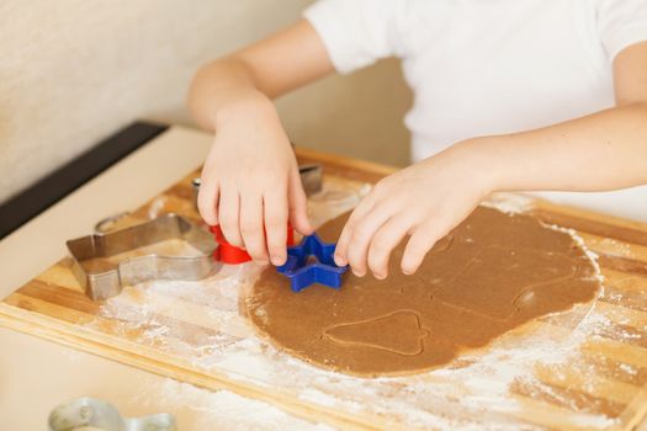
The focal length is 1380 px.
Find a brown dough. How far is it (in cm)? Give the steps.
Location: (429, 298)
Edges: (261, 333), (589, 261)
Size in the image = √((589 − 261)² + (333 − 261)²) = 336 px
Real size ≈ 23.7 cm
Distance = focal length × real size / size in the image = 1380 × 23.7 / 336 = 97.3 cm
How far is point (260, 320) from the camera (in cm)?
96.1
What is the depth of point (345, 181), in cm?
115.0
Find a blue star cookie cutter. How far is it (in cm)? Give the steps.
Location: (309, 269)
Edges: (276, 267), (348, 267)
Size in the image = 348 − 276 = 72 px
Real size ≈ 5.2 cm
Distance = focal length × real size / size in the image = 1380 × 5.2 / 72 = 99.7 cm
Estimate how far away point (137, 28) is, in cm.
125.8
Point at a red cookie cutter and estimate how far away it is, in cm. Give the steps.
Location: (234, 251)
Edges: (213, 251), (293, 239)
Size in the image = √((293 − 213)² + (251 − 239)²) = 81 px
Real size ≈ 6.1 cm
Distance = focal length × real size / size in the image = 1380 × 6.1 / 81 = 103.9 cm
